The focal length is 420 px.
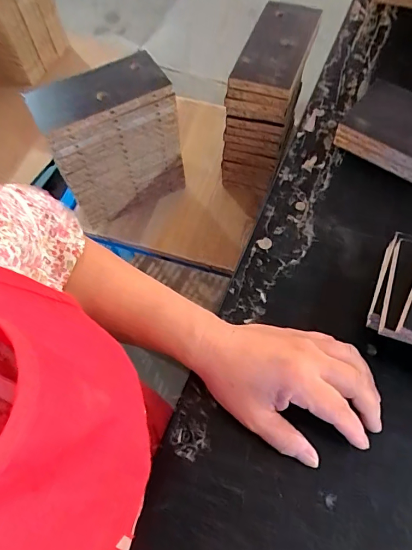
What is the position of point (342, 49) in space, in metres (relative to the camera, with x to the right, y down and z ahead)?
(0.185, -0.305, 0.574)

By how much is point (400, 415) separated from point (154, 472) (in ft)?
0.683

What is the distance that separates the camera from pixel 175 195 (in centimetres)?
77.2

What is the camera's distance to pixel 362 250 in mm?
427

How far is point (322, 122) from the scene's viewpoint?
50.7 cm

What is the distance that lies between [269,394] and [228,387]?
32 millimetres

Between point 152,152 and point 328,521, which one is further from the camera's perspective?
point 152,152

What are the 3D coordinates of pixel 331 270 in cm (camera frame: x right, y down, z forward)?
(12.4, -0.5, 41.8)

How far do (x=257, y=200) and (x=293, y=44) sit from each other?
0.255 m

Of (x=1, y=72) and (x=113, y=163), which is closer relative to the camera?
(x=113, y=163)

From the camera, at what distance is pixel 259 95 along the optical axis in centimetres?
59.0

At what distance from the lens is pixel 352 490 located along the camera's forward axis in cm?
32.7

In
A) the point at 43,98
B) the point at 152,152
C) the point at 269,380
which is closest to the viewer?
the point at 269,380

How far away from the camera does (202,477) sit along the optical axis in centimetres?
33.5

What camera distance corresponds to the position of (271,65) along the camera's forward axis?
1.903 ft

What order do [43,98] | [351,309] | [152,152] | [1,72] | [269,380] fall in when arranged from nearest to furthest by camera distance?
[269,380]
[351,309]
[43,98]
[152,152]
[1,72]

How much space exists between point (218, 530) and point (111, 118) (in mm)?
496

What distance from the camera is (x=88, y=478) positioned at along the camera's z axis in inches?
8.27

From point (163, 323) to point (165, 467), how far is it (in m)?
0.115

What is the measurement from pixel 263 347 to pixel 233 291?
0.091 metres

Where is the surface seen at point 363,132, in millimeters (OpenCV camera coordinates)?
(174, -157, 469)

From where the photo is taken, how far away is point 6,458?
145 mm

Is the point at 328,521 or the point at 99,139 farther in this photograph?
the point at 99,139
